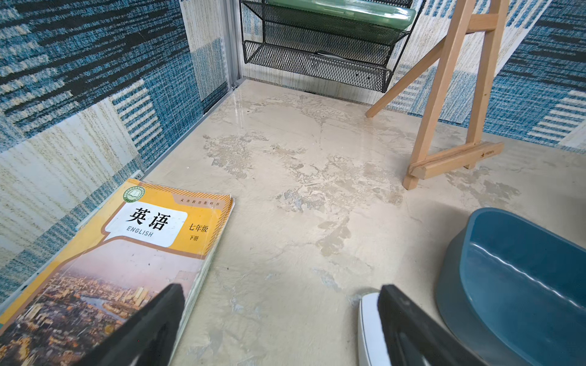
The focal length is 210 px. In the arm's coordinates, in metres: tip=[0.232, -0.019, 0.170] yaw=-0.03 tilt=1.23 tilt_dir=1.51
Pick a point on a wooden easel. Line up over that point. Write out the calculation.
Wooden easel: at (426, 166)
Spot straight below the gripper: (271, 343)
Error right in the picture ≈ 0.224 m
Error up in the picture ≈ 0.193 m
Picture right, in the arm's axes = (cos(yaw), sin(yaw)) = (cos(-0.03), sin(-0.03)) = (1.000, -0.030)
Picture up, in the arm's axes = (-sin(yaw), cos(yaw)) = (0.030, 1.000)
Move = error right × picture right + error up × picture up = 0.224 × (1.000, -0.030) + 0.193 × (0.030, 1.000) = (0.230, 0.186) m
Target = tip + move = (0.232, -0.019) + (0.230, 0.186) = (0.462, 0.167) m
Distance to move = √(0.230² + 0.186²) = 0.296 m
Lined up to begin with (within 0.02 m)? 0.296 ≥ 0.02, so no
